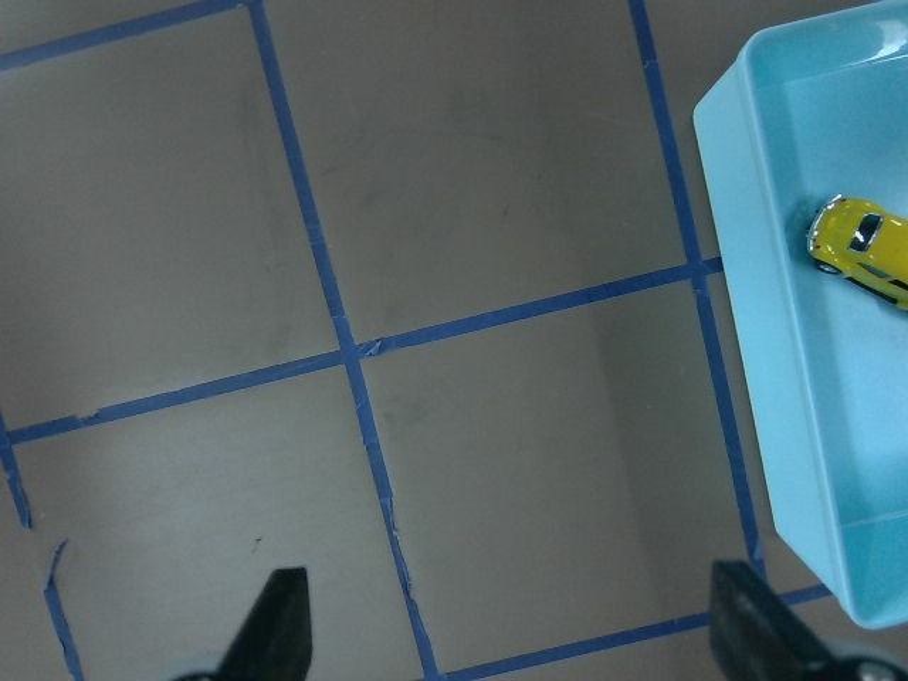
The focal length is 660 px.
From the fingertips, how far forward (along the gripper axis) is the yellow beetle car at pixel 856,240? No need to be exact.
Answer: 25 cm
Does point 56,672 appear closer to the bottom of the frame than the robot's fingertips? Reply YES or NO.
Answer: YES
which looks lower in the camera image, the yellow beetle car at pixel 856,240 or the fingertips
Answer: the fingertips
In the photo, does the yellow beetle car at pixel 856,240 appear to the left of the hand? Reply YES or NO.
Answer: NO
